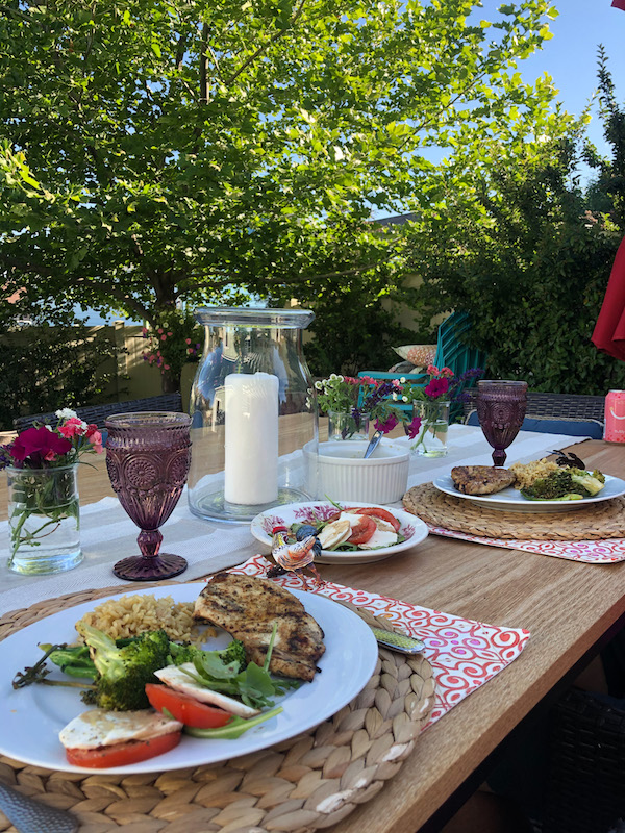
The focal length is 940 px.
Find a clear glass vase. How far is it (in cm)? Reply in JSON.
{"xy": [251, 413], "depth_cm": 119.8}
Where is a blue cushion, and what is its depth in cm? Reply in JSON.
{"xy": [555, 426], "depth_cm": 221.9}
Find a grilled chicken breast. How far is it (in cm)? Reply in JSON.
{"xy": [259, 620], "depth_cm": 79.5}
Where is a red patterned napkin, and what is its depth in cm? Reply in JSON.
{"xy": [438, 632], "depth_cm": 88.3}
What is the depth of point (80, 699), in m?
0.726
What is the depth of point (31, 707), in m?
0.707
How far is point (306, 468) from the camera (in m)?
1.280
